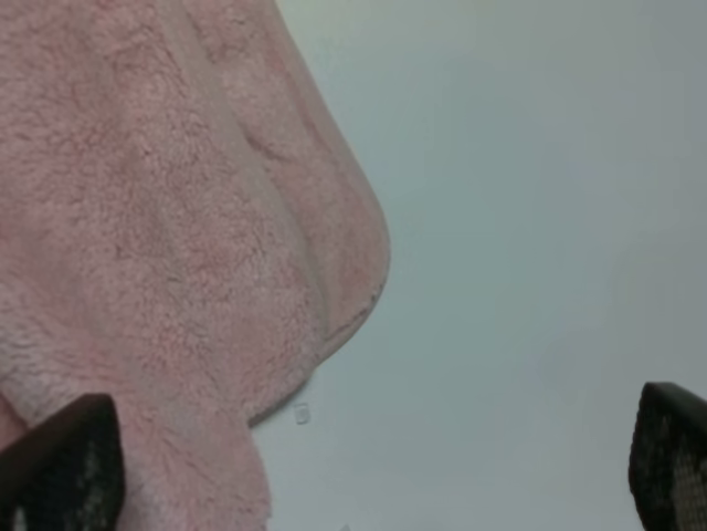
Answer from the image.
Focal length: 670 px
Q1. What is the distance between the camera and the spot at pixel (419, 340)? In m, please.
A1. 0.252

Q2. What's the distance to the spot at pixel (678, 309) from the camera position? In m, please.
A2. 0.300

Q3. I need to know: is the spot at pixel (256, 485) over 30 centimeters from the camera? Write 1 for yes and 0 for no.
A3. 0

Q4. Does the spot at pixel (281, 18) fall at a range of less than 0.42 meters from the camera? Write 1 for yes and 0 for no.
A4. 1

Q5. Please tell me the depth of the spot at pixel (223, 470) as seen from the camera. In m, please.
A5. 0.183

